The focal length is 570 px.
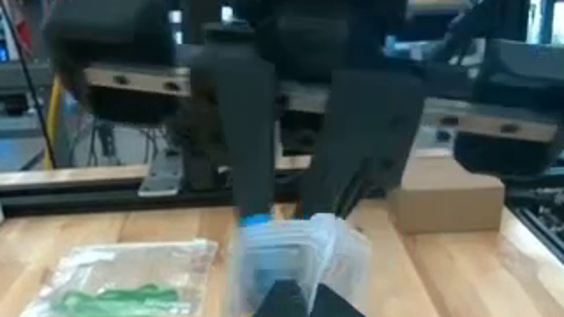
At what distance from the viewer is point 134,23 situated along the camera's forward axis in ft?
0.66

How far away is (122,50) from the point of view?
0.21 m

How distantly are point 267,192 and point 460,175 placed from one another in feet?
1.66

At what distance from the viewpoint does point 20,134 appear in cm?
297.0

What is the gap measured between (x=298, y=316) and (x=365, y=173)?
0.13 metres

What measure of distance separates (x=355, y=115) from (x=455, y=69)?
43mm

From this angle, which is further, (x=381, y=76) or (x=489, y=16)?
(x=489, y=16)

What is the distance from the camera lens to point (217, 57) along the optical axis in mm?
194

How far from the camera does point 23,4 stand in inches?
81.45

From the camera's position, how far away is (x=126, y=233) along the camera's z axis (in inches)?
25.92

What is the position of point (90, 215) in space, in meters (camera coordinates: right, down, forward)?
(-0.244, 0.073, 0.713)

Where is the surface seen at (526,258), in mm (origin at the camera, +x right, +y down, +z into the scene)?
(240, 99, 568)

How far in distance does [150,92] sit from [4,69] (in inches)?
86.66

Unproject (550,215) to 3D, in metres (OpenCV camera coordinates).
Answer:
(0.347, 0.075, 0.751)

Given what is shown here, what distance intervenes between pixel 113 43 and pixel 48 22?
0.03 m

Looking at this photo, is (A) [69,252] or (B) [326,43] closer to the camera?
(B) [326,43]

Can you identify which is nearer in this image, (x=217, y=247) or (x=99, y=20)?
(x=99, y=20)

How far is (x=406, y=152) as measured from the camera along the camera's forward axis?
20.5 centimetres

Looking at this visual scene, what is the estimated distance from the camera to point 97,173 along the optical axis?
2.679 feet

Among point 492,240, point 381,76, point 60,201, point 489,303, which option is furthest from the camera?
point 60,201

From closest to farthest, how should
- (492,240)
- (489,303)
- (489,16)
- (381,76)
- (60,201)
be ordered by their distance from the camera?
(381,76), (489,303), (492,240), (489,16), (60,201)

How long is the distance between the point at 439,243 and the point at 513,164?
15.63 inches

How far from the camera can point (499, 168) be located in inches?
9.04
